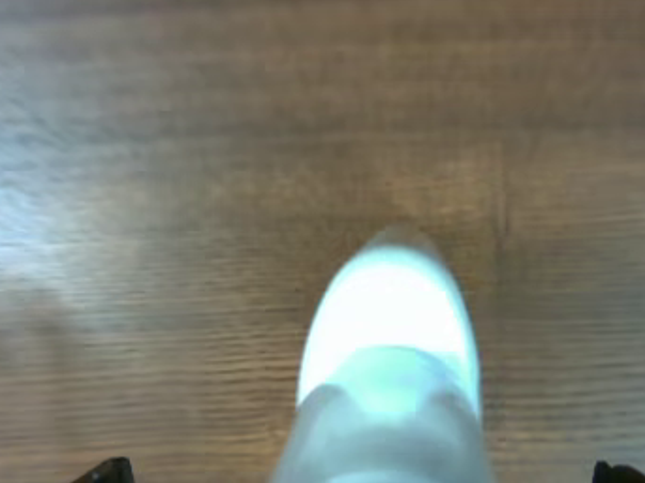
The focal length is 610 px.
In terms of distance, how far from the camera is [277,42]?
0.644 ft

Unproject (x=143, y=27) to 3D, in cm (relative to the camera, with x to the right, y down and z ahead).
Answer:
(-5.6, -6.8, 20.1)

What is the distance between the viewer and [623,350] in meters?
0.188

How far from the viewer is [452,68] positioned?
7.48 inches

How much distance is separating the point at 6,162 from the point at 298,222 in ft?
0.320

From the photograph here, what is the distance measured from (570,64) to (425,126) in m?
0.049

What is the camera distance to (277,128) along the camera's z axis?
0.650ft

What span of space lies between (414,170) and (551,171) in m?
0.043

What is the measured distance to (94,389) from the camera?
0.212 meters

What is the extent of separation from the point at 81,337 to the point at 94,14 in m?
0.105

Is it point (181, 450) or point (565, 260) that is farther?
point (181, 450)

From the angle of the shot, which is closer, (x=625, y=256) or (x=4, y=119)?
(x=625, y=256)

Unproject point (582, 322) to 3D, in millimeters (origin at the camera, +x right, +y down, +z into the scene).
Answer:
(84, 26, 189)

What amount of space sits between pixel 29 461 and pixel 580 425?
0.616ft

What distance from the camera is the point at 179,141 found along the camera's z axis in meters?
0.202

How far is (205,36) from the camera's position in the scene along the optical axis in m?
0.199

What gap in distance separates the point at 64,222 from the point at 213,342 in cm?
6.3

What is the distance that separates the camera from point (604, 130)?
0.607ft

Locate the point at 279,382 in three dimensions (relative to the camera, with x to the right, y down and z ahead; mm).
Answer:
(-14, 47, 203)

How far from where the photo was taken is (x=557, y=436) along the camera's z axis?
19.3cm
